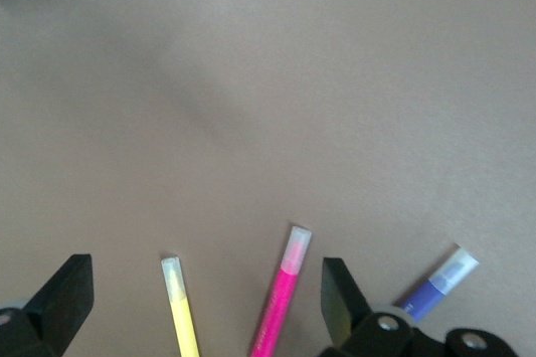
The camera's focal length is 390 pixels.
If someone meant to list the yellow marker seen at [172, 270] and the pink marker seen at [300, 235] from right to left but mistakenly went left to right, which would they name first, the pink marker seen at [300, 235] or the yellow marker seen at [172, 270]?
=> The yellow marker
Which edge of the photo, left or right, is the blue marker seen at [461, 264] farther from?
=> Left
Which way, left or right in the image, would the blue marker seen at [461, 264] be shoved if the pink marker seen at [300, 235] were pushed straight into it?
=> Right
